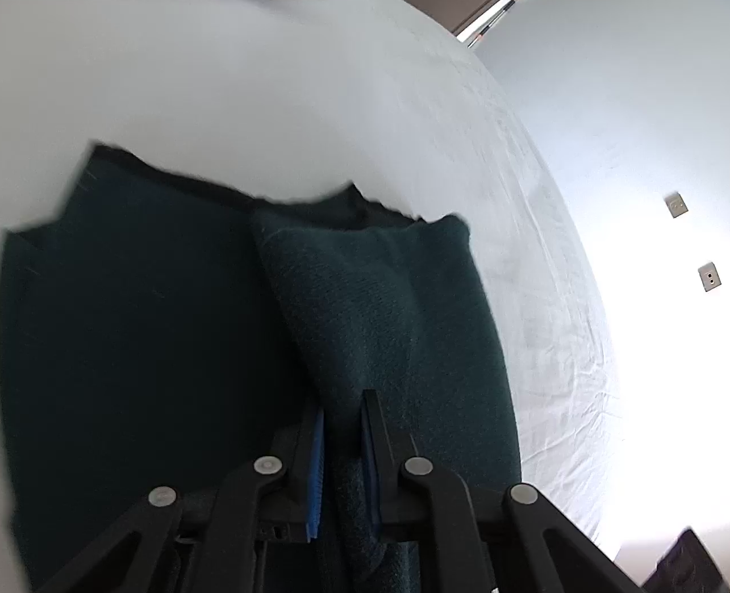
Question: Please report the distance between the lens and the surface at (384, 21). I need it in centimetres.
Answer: Maybe 58.7 centimetres.

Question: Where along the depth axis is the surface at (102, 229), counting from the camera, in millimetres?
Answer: Close to 142 millimetres.

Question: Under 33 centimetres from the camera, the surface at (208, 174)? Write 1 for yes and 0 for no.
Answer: 1

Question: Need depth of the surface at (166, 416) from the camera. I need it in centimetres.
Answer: It's 13.3 centimetres away.

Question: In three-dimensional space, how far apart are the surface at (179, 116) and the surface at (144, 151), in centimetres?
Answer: Somewhere around 4.7 centimetres.

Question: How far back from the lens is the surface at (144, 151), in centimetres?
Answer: 17.9 centimetres.

